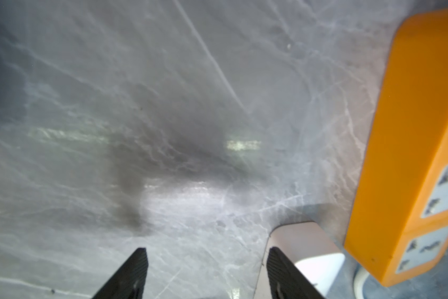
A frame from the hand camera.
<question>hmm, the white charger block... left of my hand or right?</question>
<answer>right</answer>
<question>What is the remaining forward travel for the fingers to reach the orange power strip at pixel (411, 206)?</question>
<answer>1.2 cm</answer>
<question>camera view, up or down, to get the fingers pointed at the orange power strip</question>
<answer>up</answer>
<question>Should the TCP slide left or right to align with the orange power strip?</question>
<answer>right</answer>
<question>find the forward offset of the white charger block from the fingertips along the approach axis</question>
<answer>1.8 cm</answer>
